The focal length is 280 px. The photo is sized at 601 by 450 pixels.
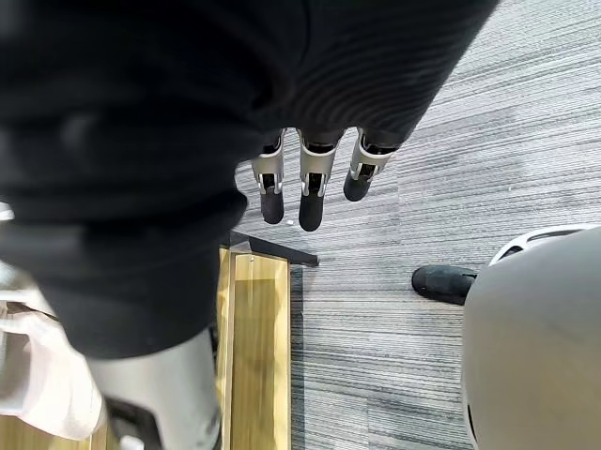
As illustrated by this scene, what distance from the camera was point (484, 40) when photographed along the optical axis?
0.559 m

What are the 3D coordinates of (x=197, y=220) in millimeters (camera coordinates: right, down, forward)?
(-18, -3, 54)

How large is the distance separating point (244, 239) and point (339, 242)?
26.3cm

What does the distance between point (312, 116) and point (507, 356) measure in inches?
5.99

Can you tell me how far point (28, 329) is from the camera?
274 millimetres

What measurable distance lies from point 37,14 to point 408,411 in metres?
0.659

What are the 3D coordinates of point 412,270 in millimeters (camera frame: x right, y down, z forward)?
(238, 66, 562)

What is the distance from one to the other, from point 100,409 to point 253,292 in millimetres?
347

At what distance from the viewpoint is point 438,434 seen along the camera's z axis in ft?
1.651

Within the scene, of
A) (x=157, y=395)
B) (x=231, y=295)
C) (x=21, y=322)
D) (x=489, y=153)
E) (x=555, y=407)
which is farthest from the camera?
(x=489, y=153)

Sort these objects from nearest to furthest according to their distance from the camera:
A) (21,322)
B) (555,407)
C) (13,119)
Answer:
(13,119), (555,407), (21,322)

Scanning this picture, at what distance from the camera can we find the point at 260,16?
43mm

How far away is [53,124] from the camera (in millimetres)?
39

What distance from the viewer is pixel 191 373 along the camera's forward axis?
65 mm

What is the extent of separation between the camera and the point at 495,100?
0.535 meters

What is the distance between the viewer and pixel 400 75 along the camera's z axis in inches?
2.53

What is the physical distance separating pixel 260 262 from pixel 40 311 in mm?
354

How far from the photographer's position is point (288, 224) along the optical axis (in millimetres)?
720

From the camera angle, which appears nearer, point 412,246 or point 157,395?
point 157,395

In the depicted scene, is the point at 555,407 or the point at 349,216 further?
the point at 349,216

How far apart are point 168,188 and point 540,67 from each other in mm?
723

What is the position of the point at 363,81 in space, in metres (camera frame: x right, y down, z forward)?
(0.016, -0.036, 0.065)

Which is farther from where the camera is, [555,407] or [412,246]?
[412,246]
